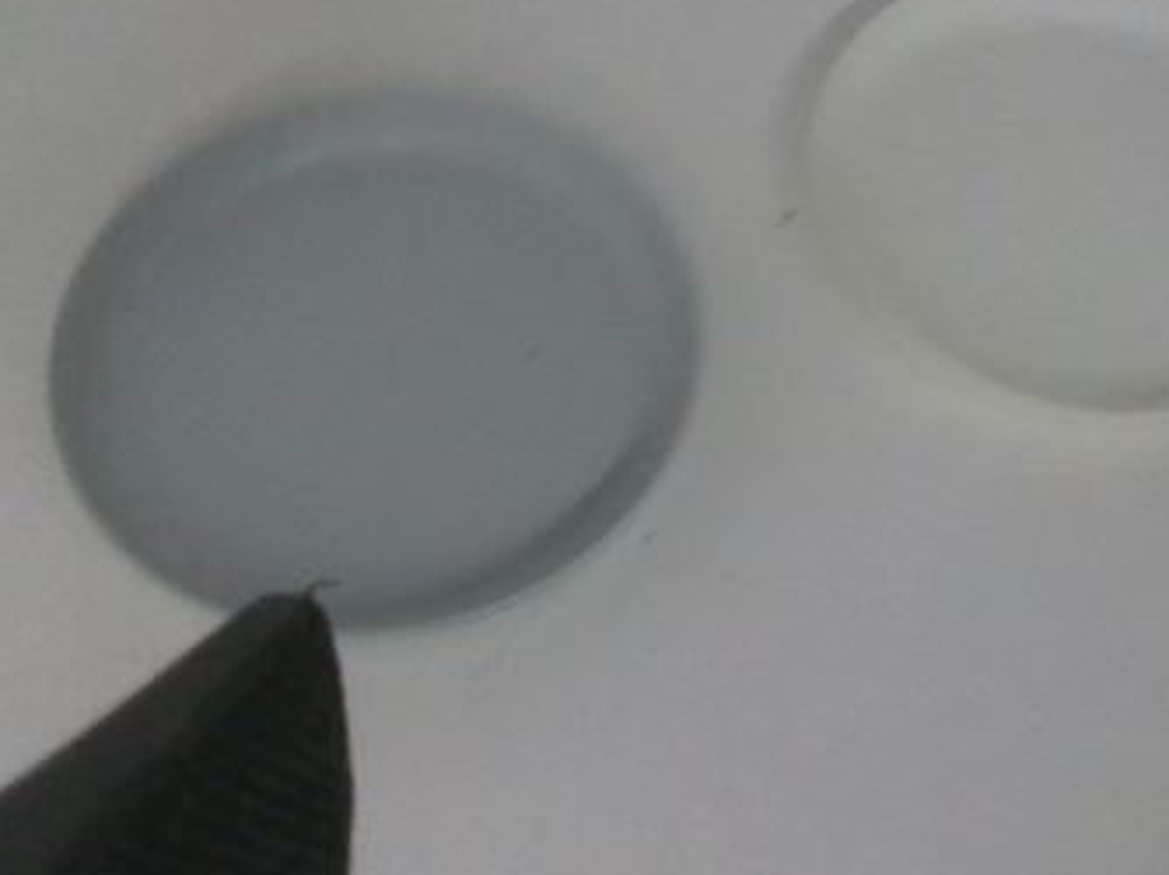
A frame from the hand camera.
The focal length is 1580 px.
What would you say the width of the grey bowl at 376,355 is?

Just about 196 millimeters.

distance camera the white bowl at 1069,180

Looks like 561 millimeters.

